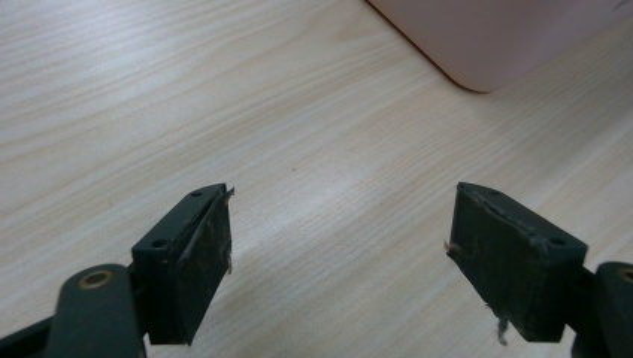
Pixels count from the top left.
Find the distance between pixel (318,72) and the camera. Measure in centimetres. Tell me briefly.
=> The distance between the lens and pixel (318,72) is 17.5 cm.
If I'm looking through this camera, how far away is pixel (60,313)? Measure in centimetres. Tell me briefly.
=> Seen from the camera, pixel (60,313) lies at a depth of 5.4 cm.
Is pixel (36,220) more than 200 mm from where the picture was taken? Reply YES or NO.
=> NO.
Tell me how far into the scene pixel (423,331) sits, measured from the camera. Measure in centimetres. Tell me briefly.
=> The distance from the camera to pixel (423,331) is 12.1 cm.
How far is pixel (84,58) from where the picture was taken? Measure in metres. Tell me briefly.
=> Along the camera's viewing axis, pixel (84,58) is 0.164 m out.
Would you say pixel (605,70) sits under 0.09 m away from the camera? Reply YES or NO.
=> NO.
